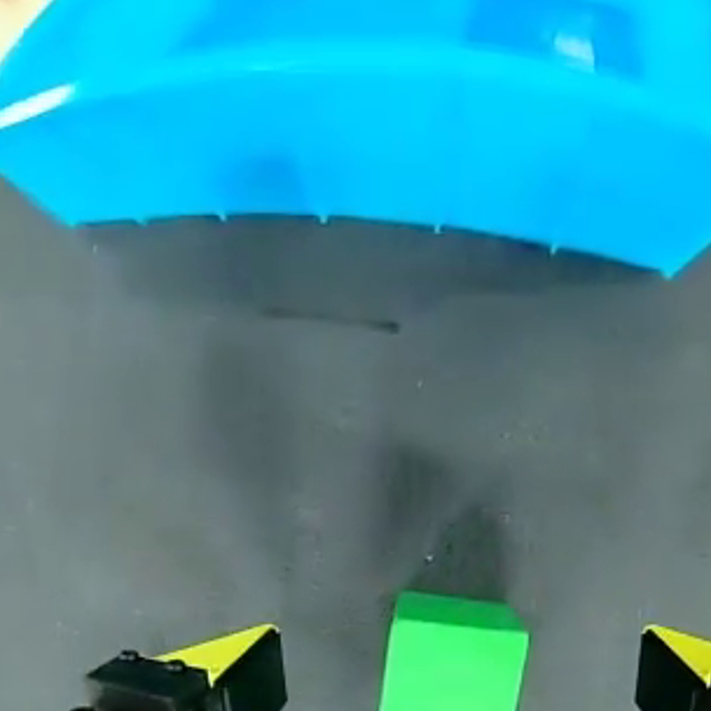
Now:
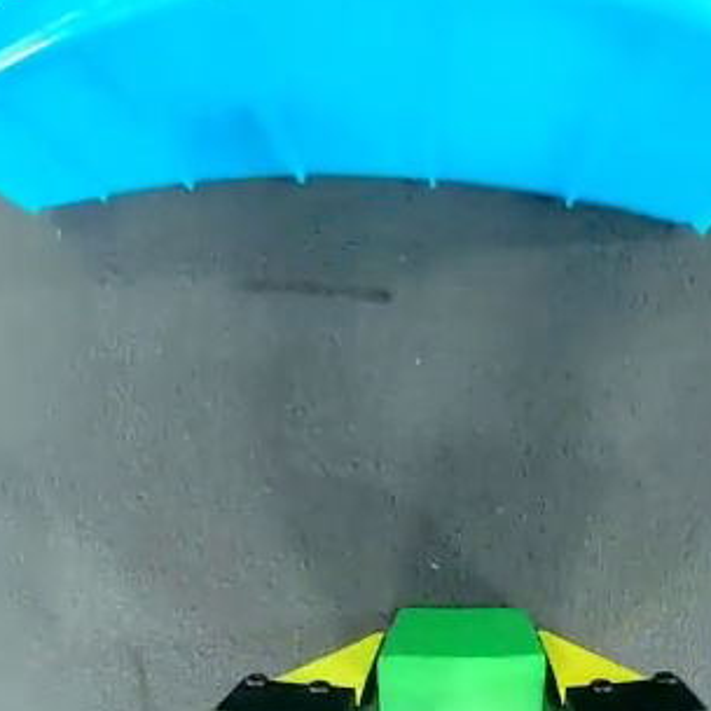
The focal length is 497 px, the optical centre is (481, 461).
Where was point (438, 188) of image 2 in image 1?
[442, 233]
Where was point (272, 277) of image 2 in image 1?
[293, 305]
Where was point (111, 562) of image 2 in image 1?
[131, 551]
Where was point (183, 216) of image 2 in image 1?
[213, 244]
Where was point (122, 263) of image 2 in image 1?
[155, 281]
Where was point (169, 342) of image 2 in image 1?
[198, 356]
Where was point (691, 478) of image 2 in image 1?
[654, 492]
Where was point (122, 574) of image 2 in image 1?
[142, 562]
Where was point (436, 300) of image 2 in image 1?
[435, 332]
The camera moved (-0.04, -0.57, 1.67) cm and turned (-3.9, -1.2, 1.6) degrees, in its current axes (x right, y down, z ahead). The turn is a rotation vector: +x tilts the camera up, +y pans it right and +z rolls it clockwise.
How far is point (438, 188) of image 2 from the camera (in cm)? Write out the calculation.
Same point in image 1: (442, 233)
Lens distortion: too large to triangulate
Estimated depth ≈ 10.6 cm
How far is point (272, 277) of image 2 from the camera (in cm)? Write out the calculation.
Same point in image 1: (293, 305)
Lens distortion: too large to triangulate
Estimated depth ≈ 10.3 cm
